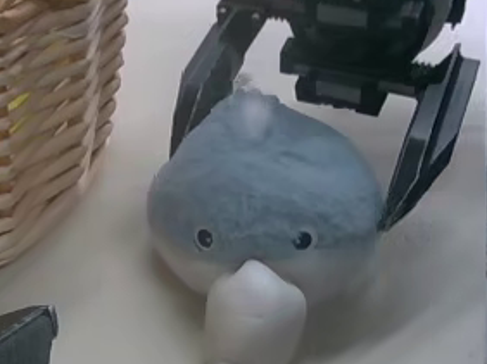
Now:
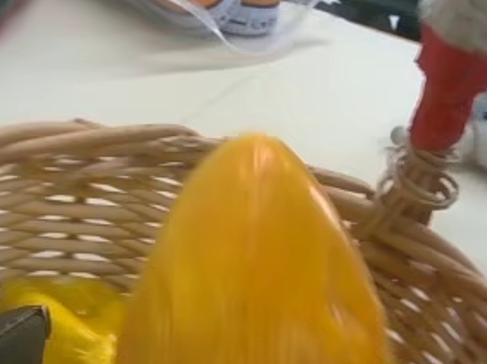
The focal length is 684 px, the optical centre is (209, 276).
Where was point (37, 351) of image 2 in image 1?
on the gripper
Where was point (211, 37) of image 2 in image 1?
out of view
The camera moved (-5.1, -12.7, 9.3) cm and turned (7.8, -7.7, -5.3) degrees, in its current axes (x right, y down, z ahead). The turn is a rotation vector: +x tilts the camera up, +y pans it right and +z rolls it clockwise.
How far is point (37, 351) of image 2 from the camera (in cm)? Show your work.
Same point in image 1: it moves with the camera, so can't triangulate
Estimated depth ≈ 9.9 cm
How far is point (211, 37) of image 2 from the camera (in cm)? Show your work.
Same point in image 1: out of view, so can't triangulate
Estimated depth ≈ 59.5 cm
